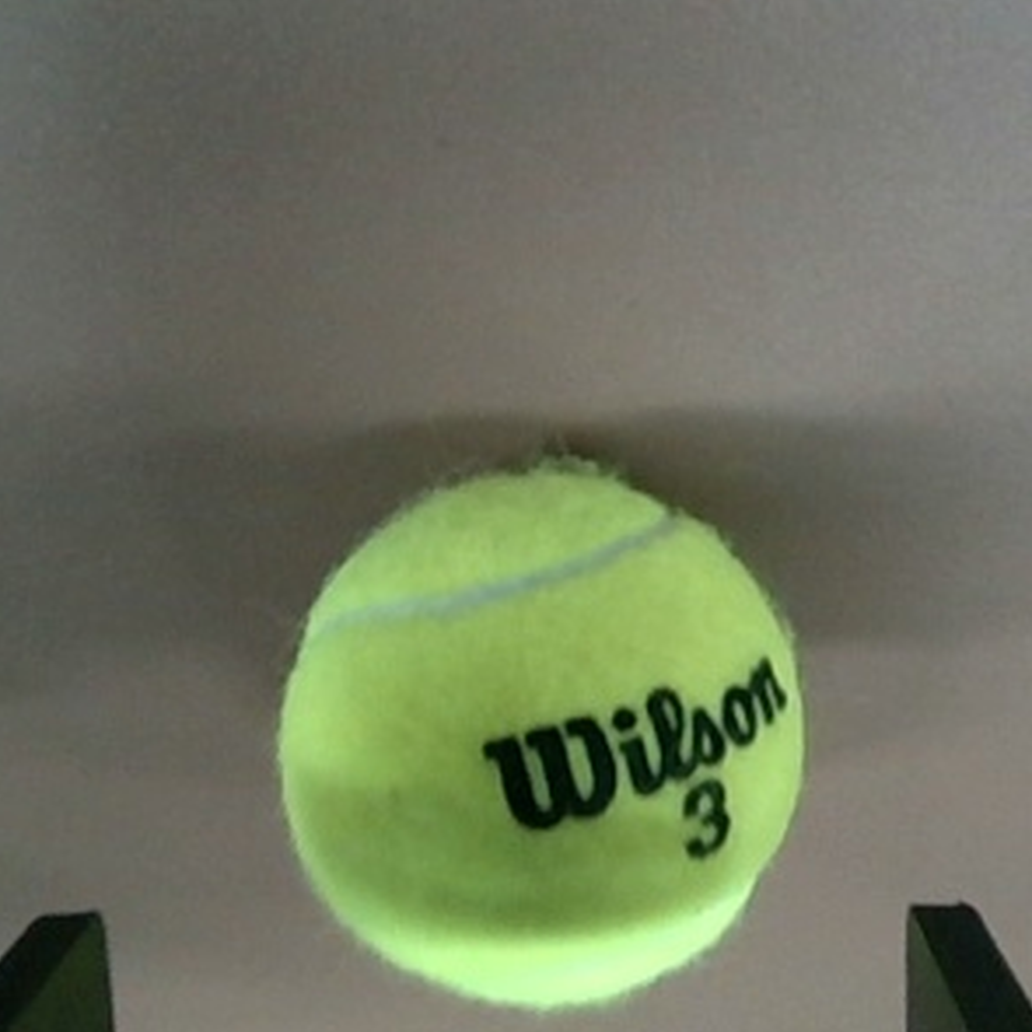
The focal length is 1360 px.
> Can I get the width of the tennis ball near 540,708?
approximately 62 millimetres
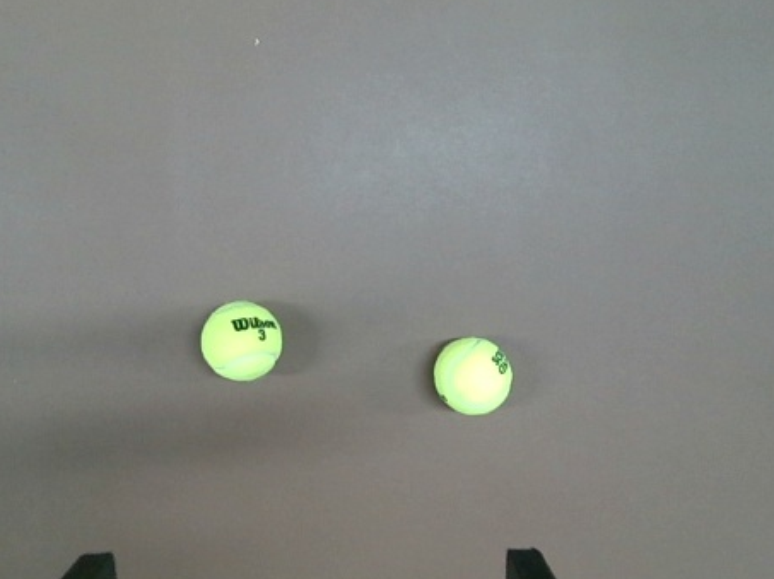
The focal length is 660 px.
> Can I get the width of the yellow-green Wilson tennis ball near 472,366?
approximately 65 millimetres
